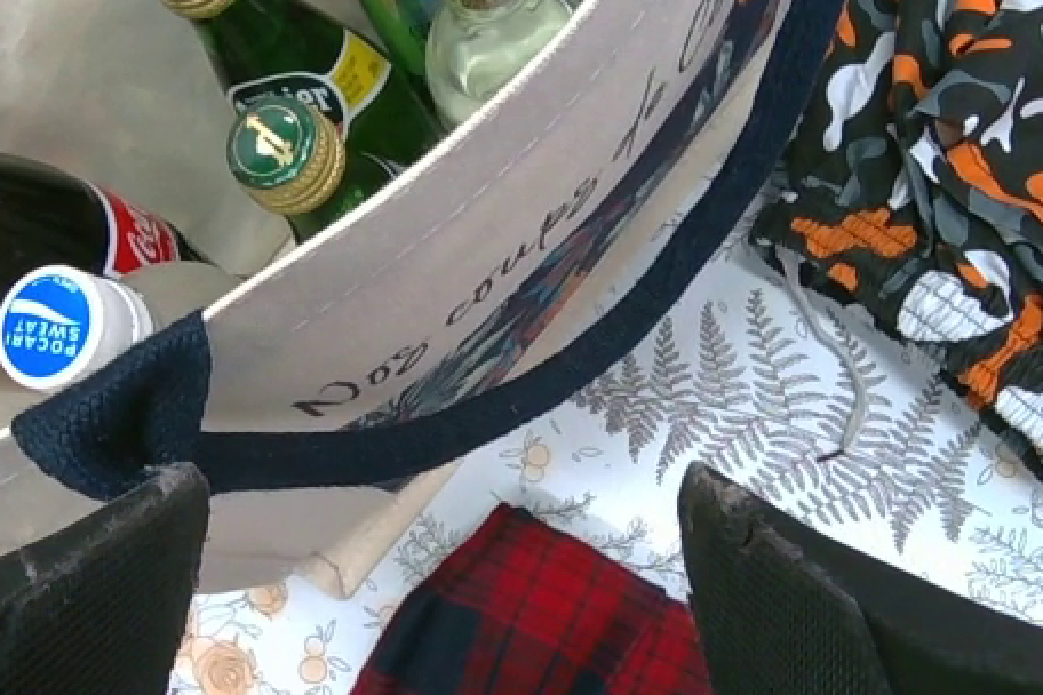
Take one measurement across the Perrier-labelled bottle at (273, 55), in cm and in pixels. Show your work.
Physical size ≈ 4.1 cm
Edge pixels: (233, 105), (312, 7)
Apparent size = √((312 − 233)² + (105 − 7)²) = 126 px
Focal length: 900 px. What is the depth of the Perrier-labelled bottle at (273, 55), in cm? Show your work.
Depth = focal length × physical size ÷ apparent size = 900 × 4.1 ÷ 126 = 29.3 cm
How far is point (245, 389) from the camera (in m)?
0.173
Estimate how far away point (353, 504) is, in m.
0.350
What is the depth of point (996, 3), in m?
0.325
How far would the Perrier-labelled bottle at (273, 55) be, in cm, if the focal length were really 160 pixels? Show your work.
Depth = focal length × physical size ÷ apparent size = 160 × 4.1 ÷ 126 = 5.2 cm
